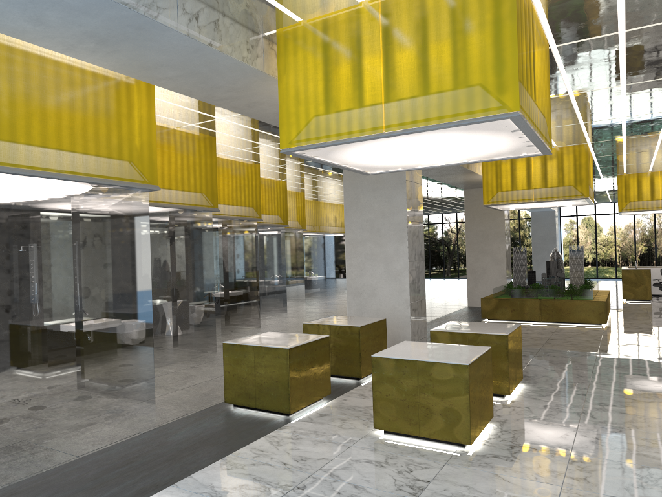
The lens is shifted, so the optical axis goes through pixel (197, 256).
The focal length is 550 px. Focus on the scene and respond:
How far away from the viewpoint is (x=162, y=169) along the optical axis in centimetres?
1338

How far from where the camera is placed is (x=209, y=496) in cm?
608

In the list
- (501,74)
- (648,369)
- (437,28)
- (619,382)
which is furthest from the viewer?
(648,369)

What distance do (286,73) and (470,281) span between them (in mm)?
20931

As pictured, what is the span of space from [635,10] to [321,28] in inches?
173

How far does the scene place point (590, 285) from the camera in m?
22.1

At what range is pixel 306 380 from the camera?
363 inches

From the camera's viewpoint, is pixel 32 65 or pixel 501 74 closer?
pixel 501 74

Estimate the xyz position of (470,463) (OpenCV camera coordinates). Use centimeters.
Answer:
(337, 254, 681)

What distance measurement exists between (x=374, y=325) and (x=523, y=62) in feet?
21.0

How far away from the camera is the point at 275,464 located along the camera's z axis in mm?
6943

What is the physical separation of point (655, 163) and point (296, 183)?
14388 millimetres

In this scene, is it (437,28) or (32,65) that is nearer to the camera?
(437,28)

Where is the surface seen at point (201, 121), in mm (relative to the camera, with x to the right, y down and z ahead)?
(119, -3270, 13323)

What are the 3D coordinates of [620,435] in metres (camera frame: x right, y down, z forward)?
(5.85, 2.47, 7.62)

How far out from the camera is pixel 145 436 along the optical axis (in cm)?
818

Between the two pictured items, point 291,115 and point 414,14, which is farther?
point 291,115

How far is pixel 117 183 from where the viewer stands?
360 inches

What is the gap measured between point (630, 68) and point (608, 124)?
566cm

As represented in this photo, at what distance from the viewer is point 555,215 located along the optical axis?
4206cm

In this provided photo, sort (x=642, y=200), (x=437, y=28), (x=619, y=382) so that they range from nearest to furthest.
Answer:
(x=437, y=28)
(x=619, y=382)
(x=642, y=200)

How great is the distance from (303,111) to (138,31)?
2615 mm

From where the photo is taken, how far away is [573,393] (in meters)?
9.86
